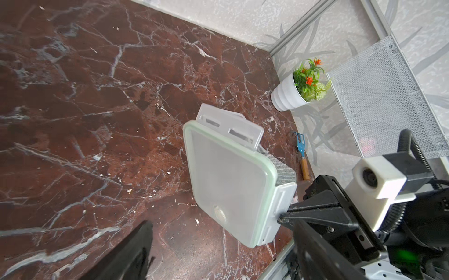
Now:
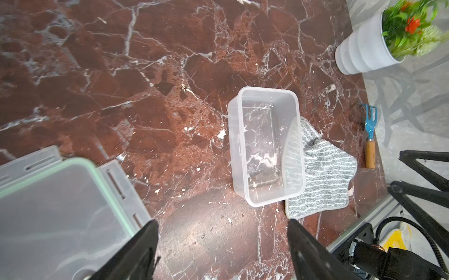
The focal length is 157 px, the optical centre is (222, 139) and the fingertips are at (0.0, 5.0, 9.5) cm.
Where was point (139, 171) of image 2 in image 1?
[113, 171]
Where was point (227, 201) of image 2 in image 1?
[194, 203]
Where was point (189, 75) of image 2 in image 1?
[163, 98]
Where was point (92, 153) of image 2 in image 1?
[68, 152]
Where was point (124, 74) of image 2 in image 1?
[108, 90]
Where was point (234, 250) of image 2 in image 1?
[202, 251]
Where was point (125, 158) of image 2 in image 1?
[100, 159]
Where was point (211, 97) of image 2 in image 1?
[181, 116]
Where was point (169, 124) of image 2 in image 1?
[144, 133]
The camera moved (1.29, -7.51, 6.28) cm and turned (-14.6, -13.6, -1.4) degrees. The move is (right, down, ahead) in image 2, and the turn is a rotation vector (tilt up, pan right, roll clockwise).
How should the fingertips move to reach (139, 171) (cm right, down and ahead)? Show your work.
In image 1: (113, 171)
Lens distortion: small
Without the rotation = (113, 171) rotated by (14.6, 13.6, 1.4) degrees = (162, 127)
Parallax in y = 127 − 171 = -44 px
Pixels from centre = 127 − 139 = -12 px
Depth = (focal length × move down − pixels from centre × move ahead) ÷ parallax = (157 × (-7.51) − (-12) × 6.28) ÷ (-44) = (-1179.07 − (-75.36)) ÷ (-44) = -1103.71 ÷ (-44) = 25.1 cm
Right of the camera ≈ -13.4 cm
Down from the camera ≈ 4.8 cm
From the fingertips = (right, down, depth) − fingertips = (-13.4, 4.8, 25.1) − (0.0, 5.0, 9.5) = (-13.4, -0.2, 15.6) cm
Between the fingers? no
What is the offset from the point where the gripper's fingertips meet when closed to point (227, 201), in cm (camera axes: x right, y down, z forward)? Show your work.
In image 1: (194, 203)
Lens distortion: small
Without the rotation = (194, 203) rotated by (14.6, 13.6, 1.4) degrees = (231, 159)
Parallax in y = 159 − 201 = -42 px
Pixels from centre = 159 − 139 = 20 px
Depth = (focal length × move down − pixels from centre × move ahead) ÷ parallax = (157 × (-7.51) − 20 × 6.28) ÷ (-42) = (-1179.07 − 125.6) ÷ (-42) = -1304.67 ÷ (-42) = 31.1 cm
Right of the camera ≈ 0.9 cm
Down from the camera ≈ 11.6 cm
From the fingertips = (right, down, depth) − fingertips = (0.9, 11.6, 31.1) − (0.0, 5.0, 9.5) = (0.9, 6.6, 21.6) cm
Between the fingers? no
